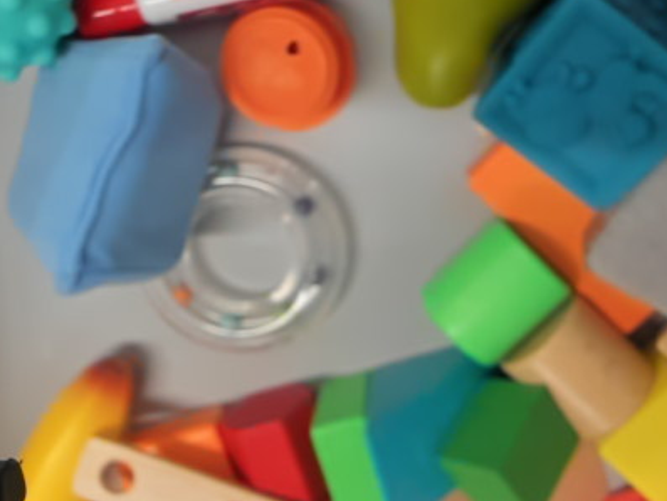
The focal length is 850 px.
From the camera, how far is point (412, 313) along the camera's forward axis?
357 millimetres

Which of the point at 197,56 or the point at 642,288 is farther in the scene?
the point at 197,56

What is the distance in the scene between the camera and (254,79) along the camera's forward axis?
30.5 centimetres

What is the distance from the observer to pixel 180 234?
0.311 m

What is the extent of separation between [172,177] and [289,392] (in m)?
0.116

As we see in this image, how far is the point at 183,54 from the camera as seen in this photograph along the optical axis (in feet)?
0.909

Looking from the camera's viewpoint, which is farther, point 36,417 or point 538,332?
point 36,417

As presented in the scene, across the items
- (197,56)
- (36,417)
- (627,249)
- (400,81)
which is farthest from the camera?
(36,417)

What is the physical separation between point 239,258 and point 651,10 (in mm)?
183

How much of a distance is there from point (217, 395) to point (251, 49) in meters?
0.153

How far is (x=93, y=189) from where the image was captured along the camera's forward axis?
26.5cm

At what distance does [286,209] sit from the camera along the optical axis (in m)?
0.345

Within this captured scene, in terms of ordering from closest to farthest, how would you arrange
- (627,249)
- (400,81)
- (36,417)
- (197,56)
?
(627,249) < (400,81) < (197,56) < (36,417)

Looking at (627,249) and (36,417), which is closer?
(627,249)

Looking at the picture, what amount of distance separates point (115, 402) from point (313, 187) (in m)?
0.118

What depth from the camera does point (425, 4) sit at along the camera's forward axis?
0.923 feet

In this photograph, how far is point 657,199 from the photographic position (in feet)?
0.874

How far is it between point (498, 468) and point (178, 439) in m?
0.134

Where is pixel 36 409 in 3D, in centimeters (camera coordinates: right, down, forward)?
(-12.7, 6.9, 37.9)

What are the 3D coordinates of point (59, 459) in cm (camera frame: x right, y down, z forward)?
(-10.8, 8.3, 34.9)

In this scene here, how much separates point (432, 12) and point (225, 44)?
73mm

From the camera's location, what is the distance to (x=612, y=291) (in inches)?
12.78

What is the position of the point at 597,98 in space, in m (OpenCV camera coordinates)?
(0.080, -0.046, 0.255)
